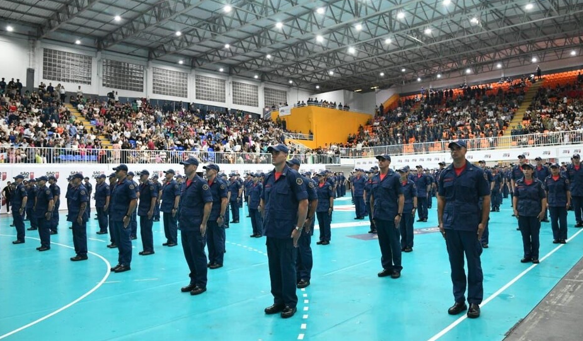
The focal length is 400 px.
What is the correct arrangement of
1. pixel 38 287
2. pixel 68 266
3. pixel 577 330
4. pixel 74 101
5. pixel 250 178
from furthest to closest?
1. pixel 74 101
2. pixel 250 178
3. pixel 68 266
4. pixel 38 287
5. pixel 577 330

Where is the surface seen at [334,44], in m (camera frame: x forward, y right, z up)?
(29.96, 3.17, 9.35)

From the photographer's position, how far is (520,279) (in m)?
5.96

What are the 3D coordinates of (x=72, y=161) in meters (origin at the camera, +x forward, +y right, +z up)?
(18.85, -10.30, 0.45)

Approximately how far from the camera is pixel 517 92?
110ft

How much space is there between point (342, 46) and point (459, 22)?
763 centimetres

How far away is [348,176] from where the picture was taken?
33.6 m

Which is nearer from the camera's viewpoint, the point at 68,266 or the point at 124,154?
the point at 68,266

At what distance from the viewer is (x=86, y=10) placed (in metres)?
21.8

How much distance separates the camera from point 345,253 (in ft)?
27.4

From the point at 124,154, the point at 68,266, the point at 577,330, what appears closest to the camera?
the point at 577,330

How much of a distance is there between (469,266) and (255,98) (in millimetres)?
34548

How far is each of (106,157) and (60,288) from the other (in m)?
15.1

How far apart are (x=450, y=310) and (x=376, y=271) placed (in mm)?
2154

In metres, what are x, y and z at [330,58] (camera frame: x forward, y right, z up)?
(32.04, 3.09, 8.90)

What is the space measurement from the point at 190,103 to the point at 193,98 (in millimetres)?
925

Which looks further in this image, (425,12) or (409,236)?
(425,12)

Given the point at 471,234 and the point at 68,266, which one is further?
the point at 68,266

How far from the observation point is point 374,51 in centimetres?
3111

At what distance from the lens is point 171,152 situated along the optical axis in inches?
880

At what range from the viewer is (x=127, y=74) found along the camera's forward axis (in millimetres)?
29400

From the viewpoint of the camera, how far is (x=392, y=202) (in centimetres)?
631

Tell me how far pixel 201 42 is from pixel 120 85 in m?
7.54
